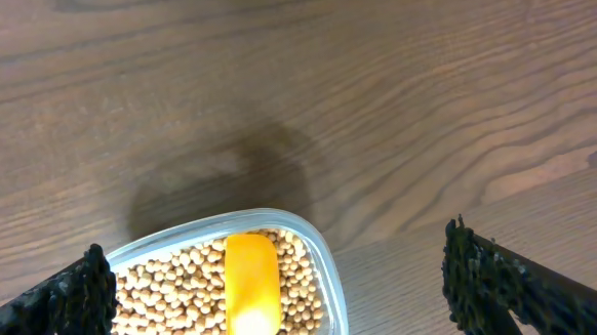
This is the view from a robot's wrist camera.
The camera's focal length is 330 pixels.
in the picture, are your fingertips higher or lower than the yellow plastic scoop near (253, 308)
higher
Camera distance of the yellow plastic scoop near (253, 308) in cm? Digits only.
18.2
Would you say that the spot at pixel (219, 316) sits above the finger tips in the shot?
no
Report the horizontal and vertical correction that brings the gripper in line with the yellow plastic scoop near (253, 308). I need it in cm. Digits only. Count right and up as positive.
-0.7, -8.5
